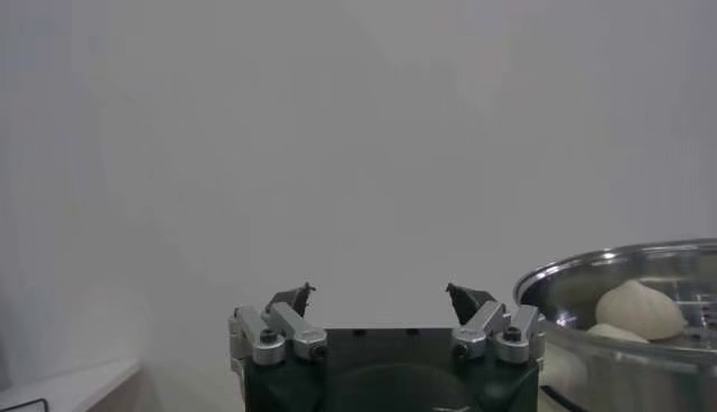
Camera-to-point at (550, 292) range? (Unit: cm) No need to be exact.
43 cm.
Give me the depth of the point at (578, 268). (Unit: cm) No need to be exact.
44 cm.
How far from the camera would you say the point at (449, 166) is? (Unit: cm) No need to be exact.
63 cm.
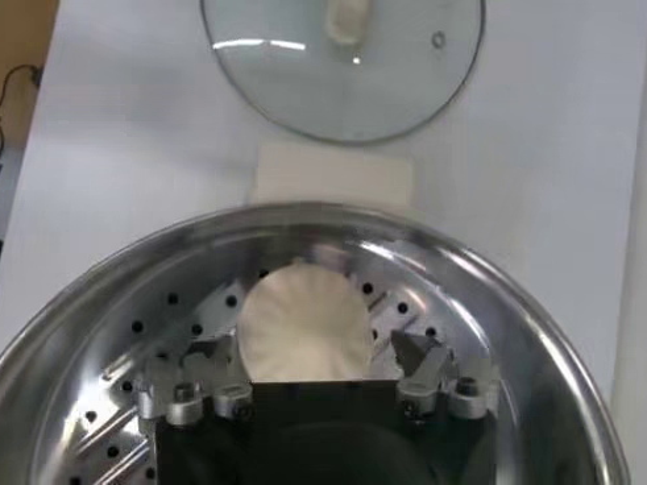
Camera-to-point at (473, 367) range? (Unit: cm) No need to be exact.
18 cm.
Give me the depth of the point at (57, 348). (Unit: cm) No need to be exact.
21 cm.
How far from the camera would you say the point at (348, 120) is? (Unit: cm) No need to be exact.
43 cm.
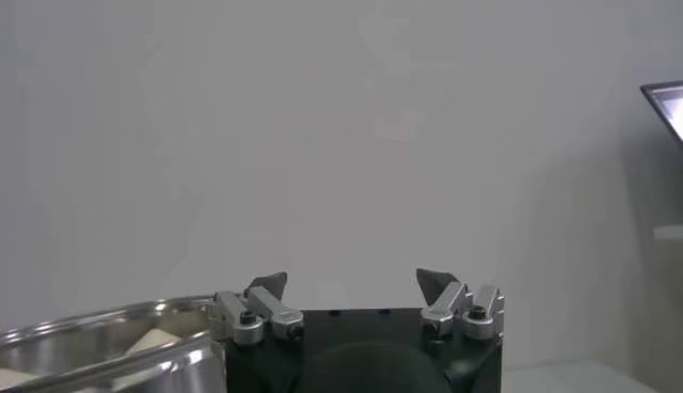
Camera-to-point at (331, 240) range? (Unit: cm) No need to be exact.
58 cm.
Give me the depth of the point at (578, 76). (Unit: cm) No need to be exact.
60 cm.
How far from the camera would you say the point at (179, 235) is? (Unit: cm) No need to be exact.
56 cm.
